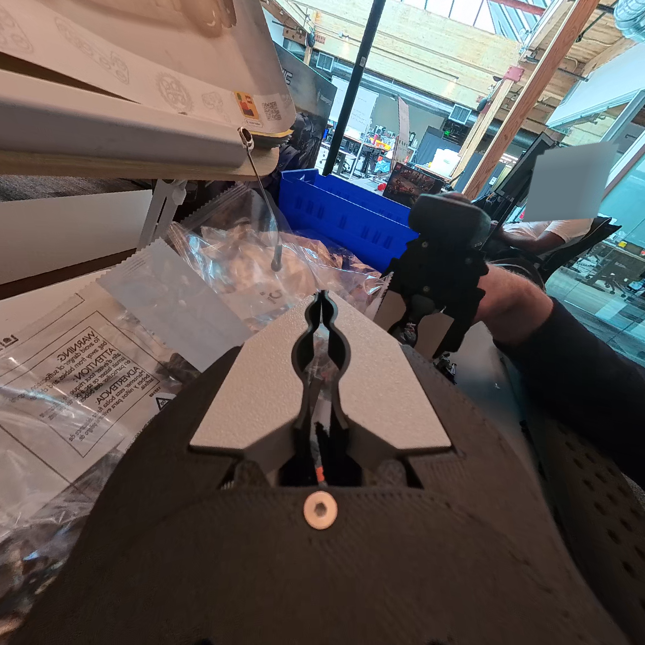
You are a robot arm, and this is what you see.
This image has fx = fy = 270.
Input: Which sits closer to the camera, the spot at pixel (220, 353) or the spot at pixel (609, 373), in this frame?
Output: spot at pixel (220, 353)
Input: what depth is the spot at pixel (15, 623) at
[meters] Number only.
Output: 0.10
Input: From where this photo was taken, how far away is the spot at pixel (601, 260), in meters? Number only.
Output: 3.78
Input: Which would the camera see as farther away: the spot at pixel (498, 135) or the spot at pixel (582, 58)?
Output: spot at pixel (582, 58)
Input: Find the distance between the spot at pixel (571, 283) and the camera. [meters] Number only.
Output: 3.99
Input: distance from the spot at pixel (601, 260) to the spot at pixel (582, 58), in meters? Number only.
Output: 3.69
